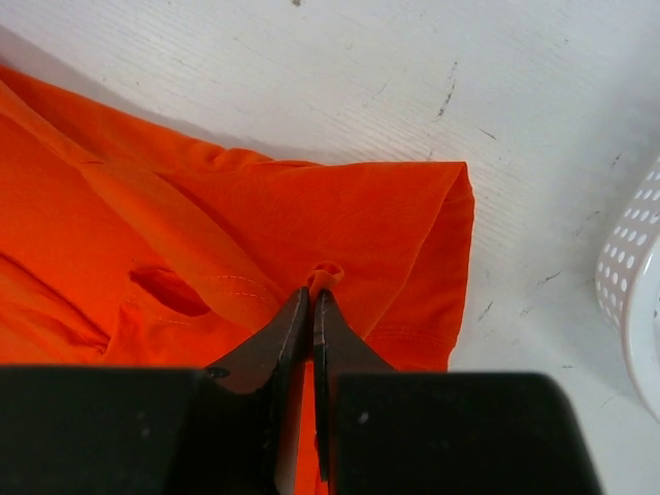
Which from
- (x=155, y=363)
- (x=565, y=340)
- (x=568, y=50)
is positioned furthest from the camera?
(x=155, y=363)

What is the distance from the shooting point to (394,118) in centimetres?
25.2

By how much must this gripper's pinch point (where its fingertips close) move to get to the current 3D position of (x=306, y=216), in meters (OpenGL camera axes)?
(-0.009, 0.040, -0.106)

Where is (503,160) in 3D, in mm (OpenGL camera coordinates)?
(106, 57, -246)

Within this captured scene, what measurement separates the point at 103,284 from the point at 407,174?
231 millimetres

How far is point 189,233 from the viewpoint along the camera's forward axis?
0.818 ft

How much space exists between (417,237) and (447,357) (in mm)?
82

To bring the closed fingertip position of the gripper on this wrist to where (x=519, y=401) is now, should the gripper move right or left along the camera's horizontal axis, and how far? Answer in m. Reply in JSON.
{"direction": "right", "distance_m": 0.022}

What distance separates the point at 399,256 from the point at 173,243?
5.44 inches

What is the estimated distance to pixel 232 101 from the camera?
0.867 feet

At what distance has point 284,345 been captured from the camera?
3.62 inches

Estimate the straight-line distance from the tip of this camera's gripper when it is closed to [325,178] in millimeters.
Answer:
122

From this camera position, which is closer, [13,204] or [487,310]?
[487,310]

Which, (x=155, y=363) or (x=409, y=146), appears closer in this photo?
(x=409, y=146)

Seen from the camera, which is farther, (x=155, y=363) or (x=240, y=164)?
(x=155, y=363)

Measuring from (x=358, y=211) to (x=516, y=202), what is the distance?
0.322ft

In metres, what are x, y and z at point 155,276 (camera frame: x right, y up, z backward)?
(-0.125, -0.017, -0.286)

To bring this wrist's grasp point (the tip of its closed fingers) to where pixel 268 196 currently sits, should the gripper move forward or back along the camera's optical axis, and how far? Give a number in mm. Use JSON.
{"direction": "forward", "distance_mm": 109}

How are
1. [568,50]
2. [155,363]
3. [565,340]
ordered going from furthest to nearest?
[155,363] > [565,340] > [568,50]

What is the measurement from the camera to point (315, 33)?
0.822 feet

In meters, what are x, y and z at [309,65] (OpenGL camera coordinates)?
(-0.013, 0.119, -0.254)

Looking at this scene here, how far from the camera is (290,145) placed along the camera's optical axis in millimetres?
264

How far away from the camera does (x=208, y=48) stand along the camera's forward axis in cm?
26.1

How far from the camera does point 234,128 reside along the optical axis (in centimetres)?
26.7

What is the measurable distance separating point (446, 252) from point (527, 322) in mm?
71

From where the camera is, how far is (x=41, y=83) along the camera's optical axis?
0.906ft

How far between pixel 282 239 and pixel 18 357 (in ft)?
0.80
